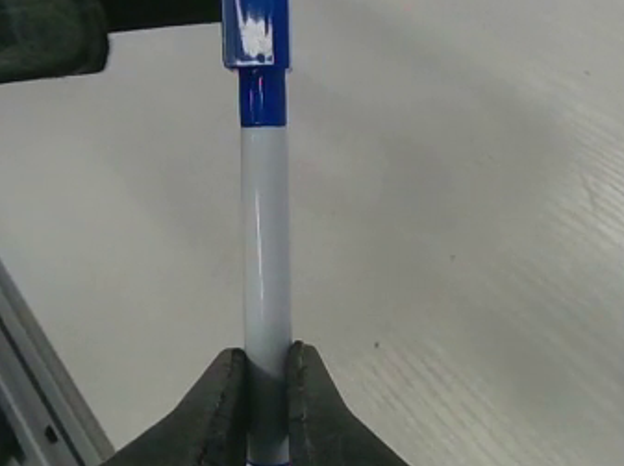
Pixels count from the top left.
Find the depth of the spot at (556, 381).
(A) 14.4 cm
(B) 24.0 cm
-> B
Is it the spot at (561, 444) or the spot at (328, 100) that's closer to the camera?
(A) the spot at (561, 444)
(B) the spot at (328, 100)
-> A
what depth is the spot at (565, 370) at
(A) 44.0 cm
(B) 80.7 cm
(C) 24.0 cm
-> C
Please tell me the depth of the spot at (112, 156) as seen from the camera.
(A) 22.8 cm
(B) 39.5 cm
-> B
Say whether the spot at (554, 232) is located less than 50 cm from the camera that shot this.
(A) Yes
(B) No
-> A
